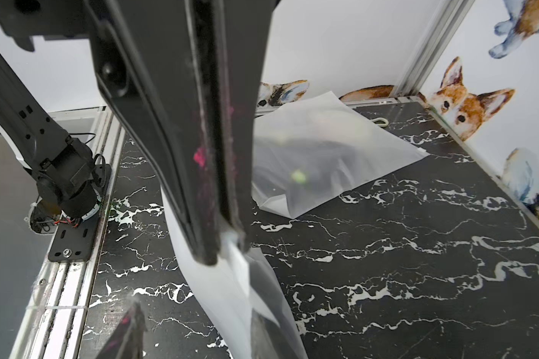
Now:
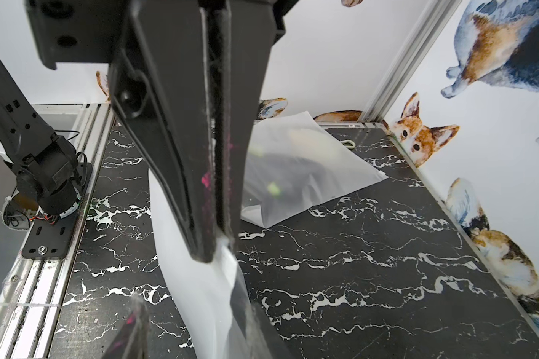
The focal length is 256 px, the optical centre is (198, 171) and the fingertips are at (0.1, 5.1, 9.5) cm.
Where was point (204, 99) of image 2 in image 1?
[189, 46]
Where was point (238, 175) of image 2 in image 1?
[245, 150]
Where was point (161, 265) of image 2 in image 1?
[179, 263]
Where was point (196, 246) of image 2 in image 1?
[196, 244]
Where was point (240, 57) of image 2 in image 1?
out of view
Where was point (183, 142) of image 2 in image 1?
[166, 108]
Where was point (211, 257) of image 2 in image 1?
[215, 257]
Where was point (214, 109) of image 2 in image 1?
[203, 58]
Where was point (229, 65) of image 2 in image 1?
out of view
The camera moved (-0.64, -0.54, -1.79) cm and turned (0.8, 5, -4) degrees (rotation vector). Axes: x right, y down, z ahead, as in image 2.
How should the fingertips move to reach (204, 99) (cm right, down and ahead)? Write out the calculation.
Same point in image 1: (189, 46)
Lens distortion: small
Without the rotation = (189, 46) rotated by (-0.8, -5, 4) degrees = (175, 49)
Parallax in y = 49 - 99 = -50 px
Pixels from centre = 49 - 171 = -122 px
Depth = (focal length · move down - pixels from centre · move ahead) / parallax = (256 · (-0.54) - (-122) · (-1.79)) / (-50) = (-138.24 - 218.38) / (-50) = -356.62 / (-50) = 7.1 cm
Right of the camera = (x - centre x) · depth / focal length = (204 - 198) · 7.1 / 256 = 0.2 cm
Down from the camera = (y - centre y) · depth / focal length = (99 - 171) · 7.1 / 256 = -2.0 cm
From the fingertips = (right, down, depth) - fingertips = (0.2, -2.0, 7.1) - (0.1, 5.1, 9.5) = (0.1, -7.1, -2.4) cm
Is that point where the fingertips would close? no
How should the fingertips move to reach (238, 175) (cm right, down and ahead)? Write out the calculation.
Same point in image 1: (245, 150)
Lens distortion: small
Without the rotation = (245, 150) rotated by (-0.8, -5, 4) degrees = (223, 156)
Parallax in y = 156 - 175 = -19 px
Pixels from centre = 156 - 171 = -15 px
Depth = (focal length · move down - pixels from centre · move ahead) / parallax = (256 · (-0.54) - (-15) · (-1.79)) / (-19) = (-138.24 - 26.85) / (-19) = -165.09 / (-19) = 8.7 cm
Right of the camera = (x - centre x) · depth / focal length = (238 - 198) · 8.7 / 256 = 1.4 cm
Down from the camera = (y - centre y) · depth / focal length = (175 - 171) · 8.7 / 256 = 0.1 cm
From the fingertips = (right, down, depth) - fingertips = (1.4, 0.1, 8.7) - (0.1, 5.1, 9.5) = (1.3, -5.0, -0.8) cm
Is that point where the fingertips would close? no
